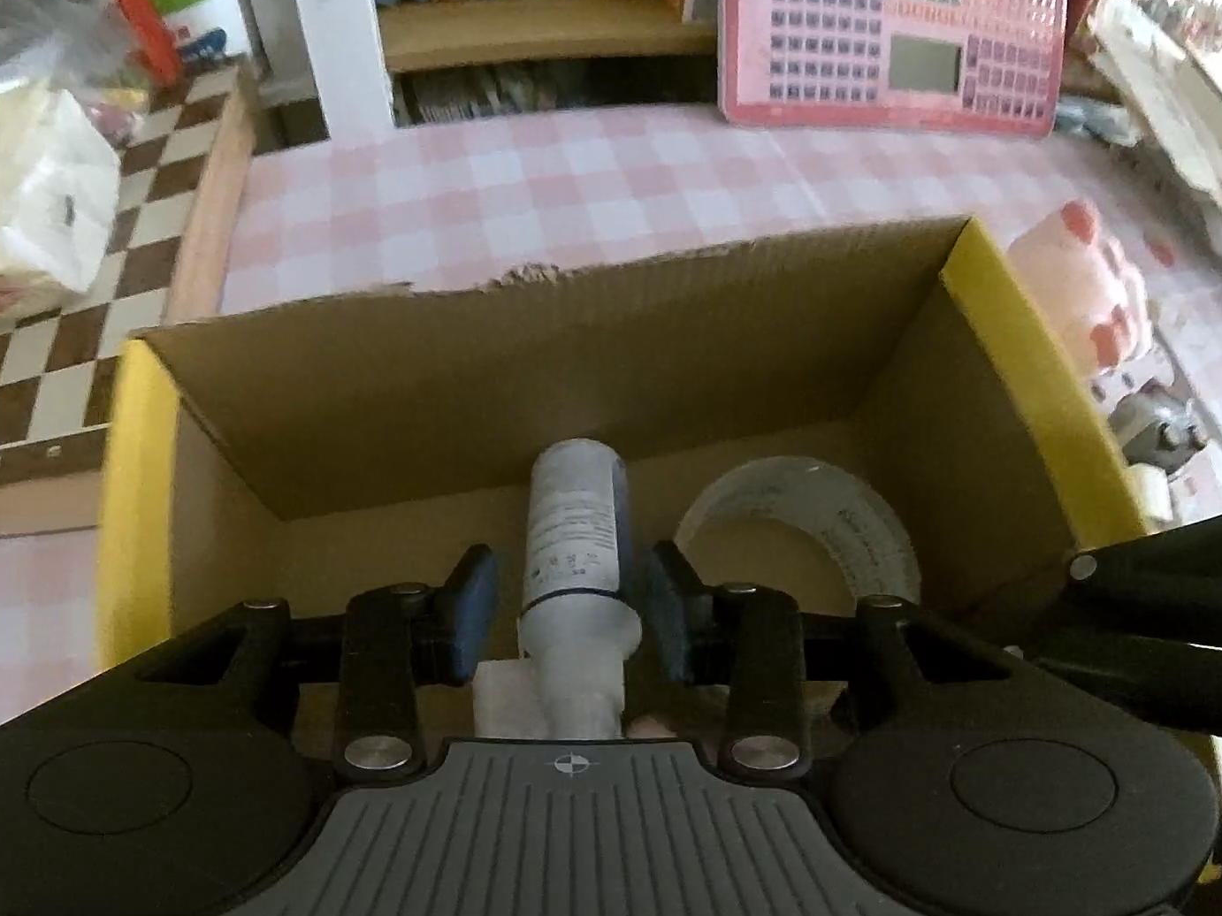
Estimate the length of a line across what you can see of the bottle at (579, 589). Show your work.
True span ≈ 2.7 cm
Edges: (523, 589), (622, 589)
Apparent span = 622 − 523 = 99 px
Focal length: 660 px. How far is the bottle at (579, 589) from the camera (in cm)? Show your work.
Distance = focal length × true span / apparent span = 660 × 2.7 / 99 = 18.0 cm
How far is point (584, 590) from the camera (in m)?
0.17
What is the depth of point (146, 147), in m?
0.28
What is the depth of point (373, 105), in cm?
34.8
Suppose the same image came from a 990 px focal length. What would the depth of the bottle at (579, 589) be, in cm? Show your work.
Distance = focal length × true span / apparent span = 990 × 2.7 / 99 = 27.0 cm
